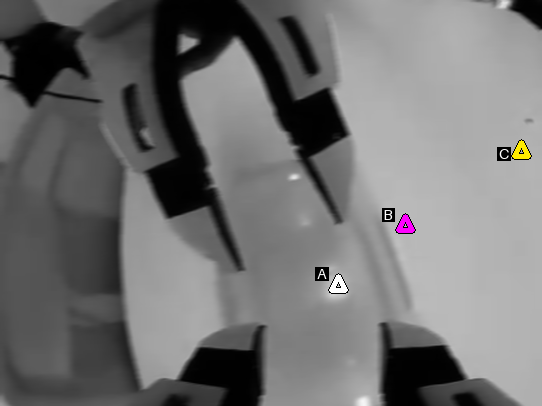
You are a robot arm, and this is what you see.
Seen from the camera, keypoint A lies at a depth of 20.2 cm.
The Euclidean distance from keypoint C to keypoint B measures 21.8 cm.
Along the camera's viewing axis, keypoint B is 20.9 cm out.
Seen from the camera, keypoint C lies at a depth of 20.6 cm.
